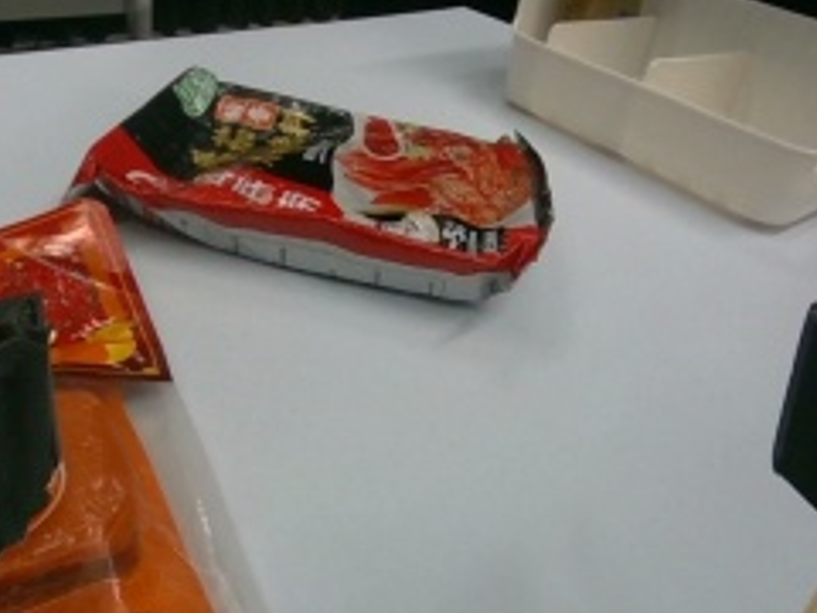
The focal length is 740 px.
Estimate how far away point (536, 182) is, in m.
0.348
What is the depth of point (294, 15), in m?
2.782
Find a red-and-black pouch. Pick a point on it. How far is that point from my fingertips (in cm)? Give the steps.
Where the fingertips would meet: pixel (410, 349), depth ≈ 11.4 cm
Red-and-black pouch: pixel (342, 182), depth ≈ 33.9 cm
Ahead = object depth − fingertip depth = 33.9 − 11.4 = 22.5 cm
Right of the fingertips ≈ -1.2 cm
Down from the fingertips ≈ -6.2 cm
Distance = √(ahead² + right² + down²) = √(22.5² + (-1.2)² + (-6.2)²) = 23.4 cm
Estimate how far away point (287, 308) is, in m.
0.293
